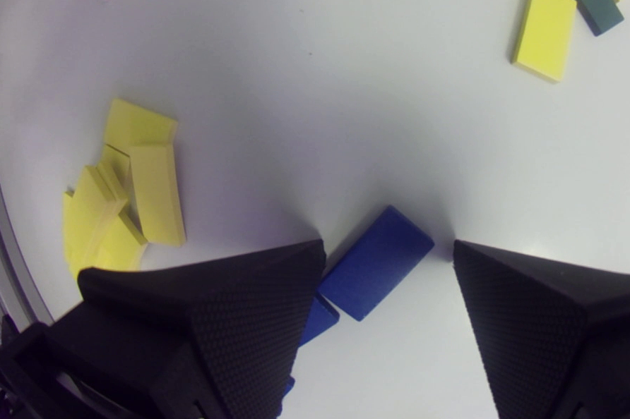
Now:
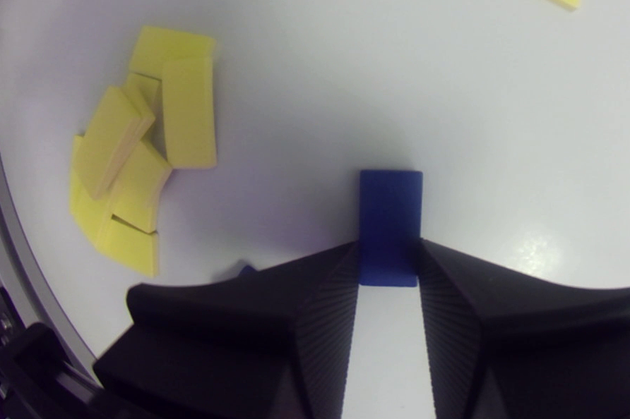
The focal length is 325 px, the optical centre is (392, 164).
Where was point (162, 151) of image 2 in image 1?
[137, 225]
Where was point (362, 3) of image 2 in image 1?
[316, 87]
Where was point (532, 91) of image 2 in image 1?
[497, 182]
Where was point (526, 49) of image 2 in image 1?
[494, 134]
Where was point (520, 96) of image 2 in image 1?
[482, 189]
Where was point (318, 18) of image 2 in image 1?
[271, 105]
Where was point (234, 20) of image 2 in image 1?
[192, 100]
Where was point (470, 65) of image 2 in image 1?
[428, 158]
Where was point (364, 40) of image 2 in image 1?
[317, 131]
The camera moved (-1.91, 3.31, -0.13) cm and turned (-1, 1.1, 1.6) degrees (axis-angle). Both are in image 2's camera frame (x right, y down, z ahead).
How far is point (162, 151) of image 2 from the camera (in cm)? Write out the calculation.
Same point in image 1: (137, 225)
Lens distortion: too large to triangulate
Estimated depth ≈ 10.9 cm
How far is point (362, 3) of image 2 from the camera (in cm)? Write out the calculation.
Same point in image 1: (316, 87)
Lens distortion: too large to triangulate
Estimated depth ≈ 11.3 cm
